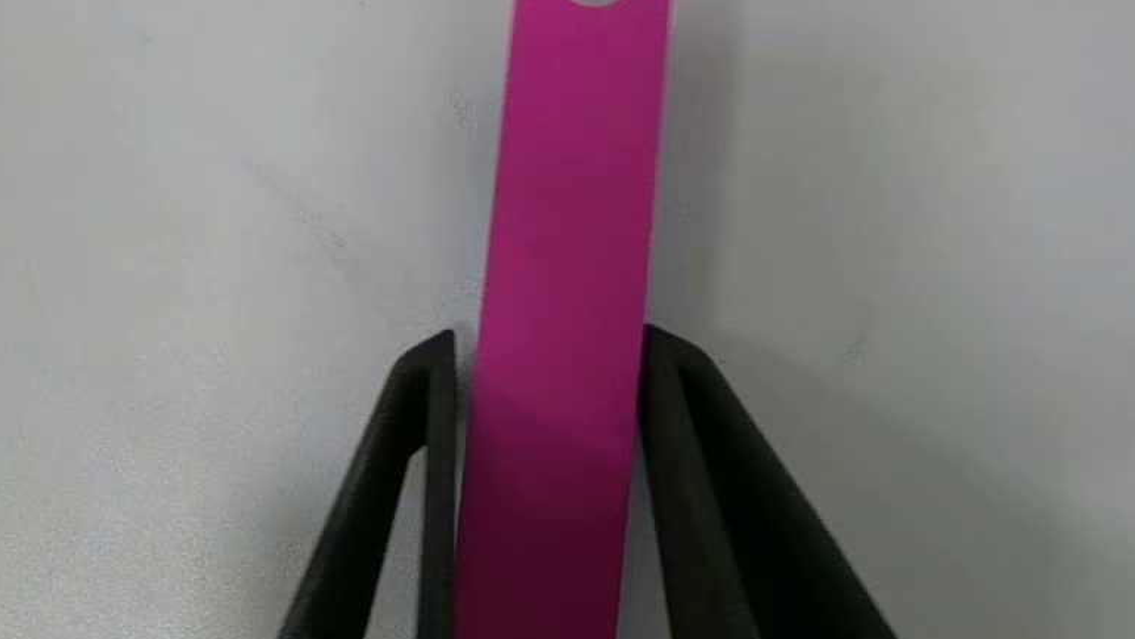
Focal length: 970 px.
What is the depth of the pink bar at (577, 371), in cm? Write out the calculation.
Physical size ≈ 1.8 cm
Endpoints: (476, 363), (636, 377)
Size in the image = √((636 − 476)² + (377 − 363)²) = 161 px
Depth = focal length × physical size / size in the image = 970 × 1.8 / 161 = 10.8 cm
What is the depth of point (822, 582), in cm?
8.6
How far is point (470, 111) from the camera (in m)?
0.130
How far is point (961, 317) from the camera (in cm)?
12.4
